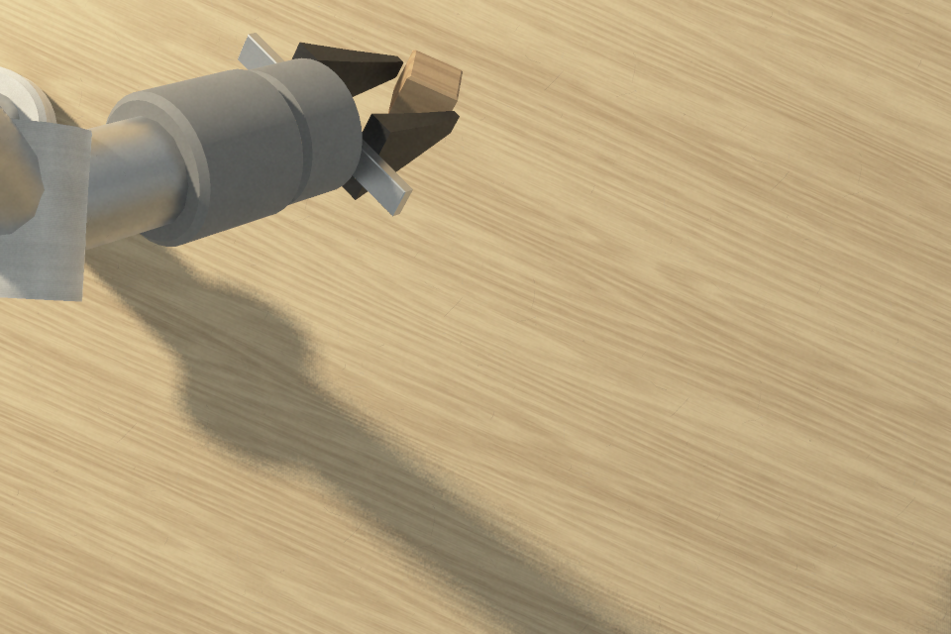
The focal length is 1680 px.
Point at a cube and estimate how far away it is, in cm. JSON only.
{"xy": [426, 86], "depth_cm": 79.2}
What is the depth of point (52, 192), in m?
0.609
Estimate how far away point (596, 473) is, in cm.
113.2
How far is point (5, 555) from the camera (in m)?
1.133
